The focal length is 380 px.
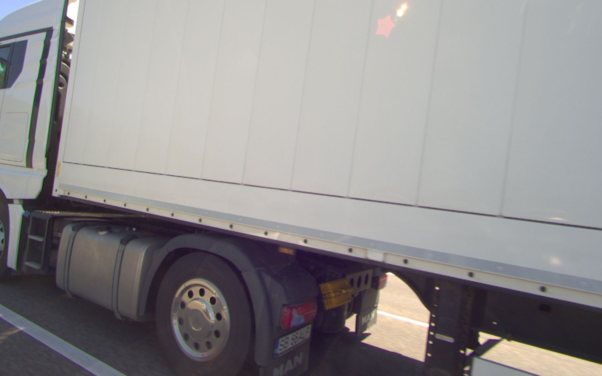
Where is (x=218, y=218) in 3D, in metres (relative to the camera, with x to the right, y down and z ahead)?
(-0.60, 0.22, 2.68)

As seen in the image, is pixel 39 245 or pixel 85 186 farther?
pixel 39 245

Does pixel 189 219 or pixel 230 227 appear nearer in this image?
pixel 230 227

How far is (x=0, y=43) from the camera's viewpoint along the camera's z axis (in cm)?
428

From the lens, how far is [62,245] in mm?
3699

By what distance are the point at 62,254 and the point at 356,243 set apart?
310 centimetres

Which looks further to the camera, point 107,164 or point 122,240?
point 107,164

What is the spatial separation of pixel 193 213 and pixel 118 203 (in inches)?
35.3

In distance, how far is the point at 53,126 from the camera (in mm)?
4009

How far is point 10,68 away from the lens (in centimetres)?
449

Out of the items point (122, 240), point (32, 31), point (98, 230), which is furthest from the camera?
point (32, 31)

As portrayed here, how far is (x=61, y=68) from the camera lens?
403 centimetres

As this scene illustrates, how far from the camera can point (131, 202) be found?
125 inches

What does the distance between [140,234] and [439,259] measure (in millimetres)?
2885

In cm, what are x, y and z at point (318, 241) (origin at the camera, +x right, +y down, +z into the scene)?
(10, 30, 220)

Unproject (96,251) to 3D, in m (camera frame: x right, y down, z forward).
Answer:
(-2.05, 0.62, 3.68)

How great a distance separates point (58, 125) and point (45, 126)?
28cm

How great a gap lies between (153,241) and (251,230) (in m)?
1.32

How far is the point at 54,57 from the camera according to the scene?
3988mm

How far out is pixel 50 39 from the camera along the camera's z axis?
4.33 meters

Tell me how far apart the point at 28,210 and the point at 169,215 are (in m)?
2.68

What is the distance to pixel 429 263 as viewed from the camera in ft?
6.27

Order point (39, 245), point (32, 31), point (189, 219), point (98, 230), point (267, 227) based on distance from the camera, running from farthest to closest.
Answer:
point (32, 31), point (39, 245), point (98, 230), point (189, 219), point (267, 227)
